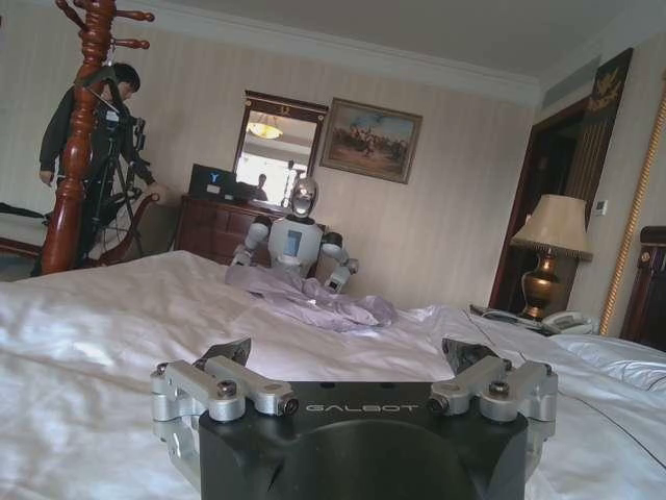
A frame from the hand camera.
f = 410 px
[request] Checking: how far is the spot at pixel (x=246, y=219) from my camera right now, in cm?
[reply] Looks like 322.9 centimeters.
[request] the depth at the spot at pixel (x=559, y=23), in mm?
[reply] Somewhere near 2672 millimeters.
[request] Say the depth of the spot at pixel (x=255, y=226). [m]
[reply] That's 2.266 meters.
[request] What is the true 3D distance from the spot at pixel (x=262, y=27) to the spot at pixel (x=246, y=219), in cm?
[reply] About 176.9 centimeters, straight-line.
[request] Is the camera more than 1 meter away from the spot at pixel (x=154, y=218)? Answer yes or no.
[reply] Yes
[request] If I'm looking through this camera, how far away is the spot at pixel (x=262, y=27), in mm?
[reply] Close to 3588 millimeters.
